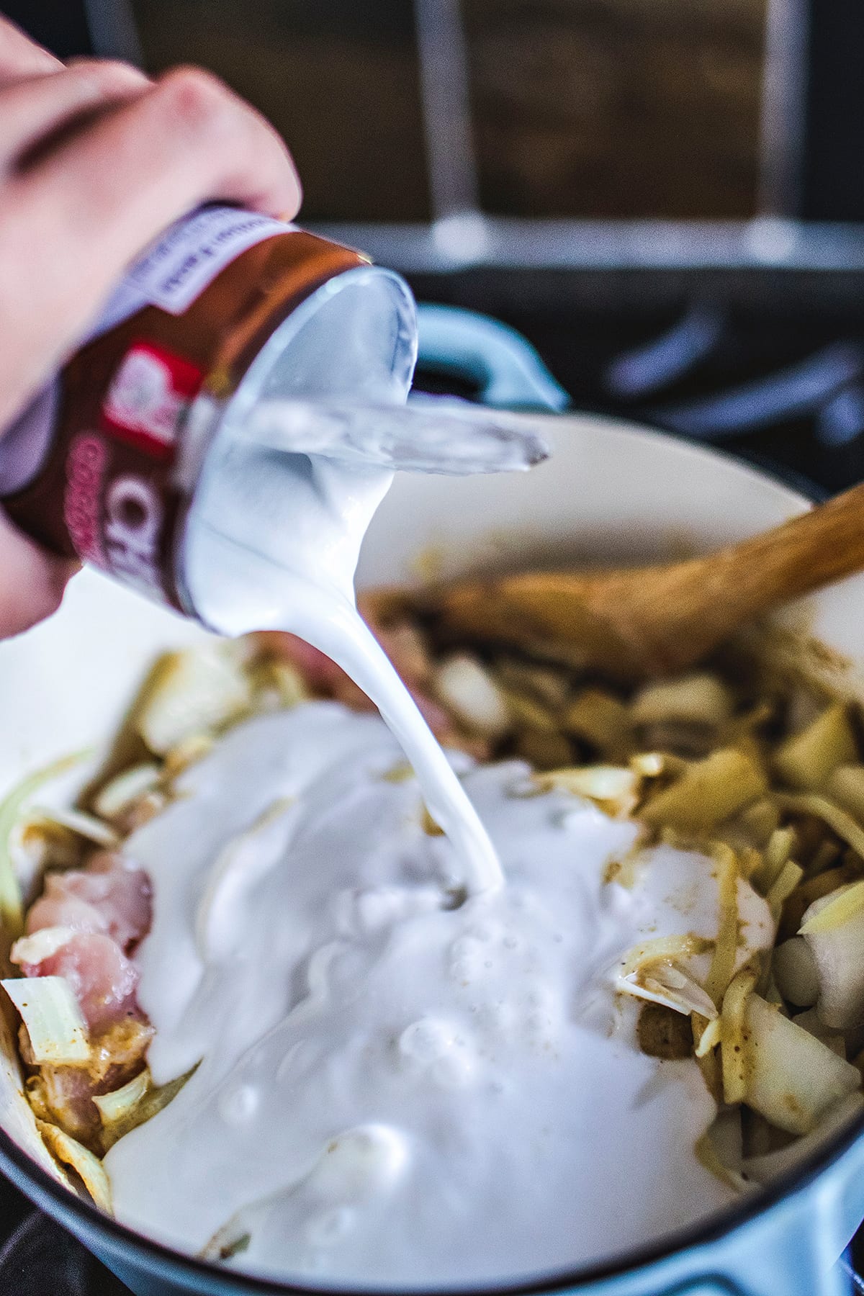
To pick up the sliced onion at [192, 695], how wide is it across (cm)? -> 2.0 cm
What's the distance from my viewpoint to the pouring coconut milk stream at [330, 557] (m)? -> 0.324 m
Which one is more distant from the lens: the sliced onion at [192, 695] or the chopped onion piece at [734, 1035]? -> The sliced onion
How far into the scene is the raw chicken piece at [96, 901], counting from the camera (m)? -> 0.364 m
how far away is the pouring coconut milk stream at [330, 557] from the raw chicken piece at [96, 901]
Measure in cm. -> 9.3 cm
